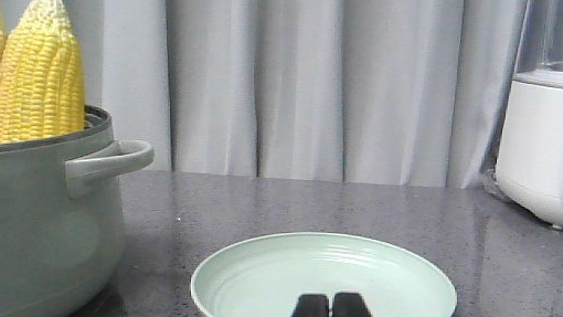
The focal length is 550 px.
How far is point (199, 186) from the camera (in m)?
0.74
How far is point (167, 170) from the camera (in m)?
0.81
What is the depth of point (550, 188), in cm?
63.1
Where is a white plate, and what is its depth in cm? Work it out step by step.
Pixel: (247, 288)
Opposite edges: (192, 294), (455, 294)
Size in the image = 455 − 192 = 263 px
Actual size ≈ 19.1 cm
Distance = focal length × actual size ÷ size in the image = 550 × 19.1 ÷ 263 = 39.9 cm
